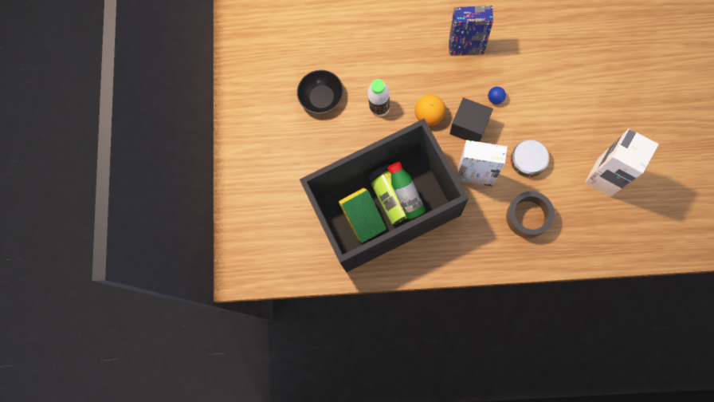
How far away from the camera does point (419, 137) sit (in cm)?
142.5

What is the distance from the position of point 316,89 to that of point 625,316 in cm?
129.4

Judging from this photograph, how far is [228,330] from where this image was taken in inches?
84.68

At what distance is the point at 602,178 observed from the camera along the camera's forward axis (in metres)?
1.392

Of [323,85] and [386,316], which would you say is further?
[386,316]

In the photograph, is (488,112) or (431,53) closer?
(488,112)

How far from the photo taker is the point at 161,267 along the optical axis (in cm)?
114.7

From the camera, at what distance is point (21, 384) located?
84.83 inches

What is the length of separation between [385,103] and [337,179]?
21.6 cm

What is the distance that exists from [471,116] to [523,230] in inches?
11.24

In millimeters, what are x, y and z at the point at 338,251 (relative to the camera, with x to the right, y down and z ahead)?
(-39, 105, 1299)

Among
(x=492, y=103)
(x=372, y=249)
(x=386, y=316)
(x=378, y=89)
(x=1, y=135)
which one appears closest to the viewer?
(x=372, y=249)

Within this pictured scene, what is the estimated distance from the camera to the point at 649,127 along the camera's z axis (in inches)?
58.72

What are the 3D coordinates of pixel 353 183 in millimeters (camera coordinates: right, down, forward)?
(-9, -41, 1504)

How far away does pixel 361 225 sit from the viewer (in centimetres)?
142.6

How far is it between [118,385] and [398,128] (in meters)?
1.354

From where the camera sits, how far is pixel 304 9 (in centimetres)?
162.4
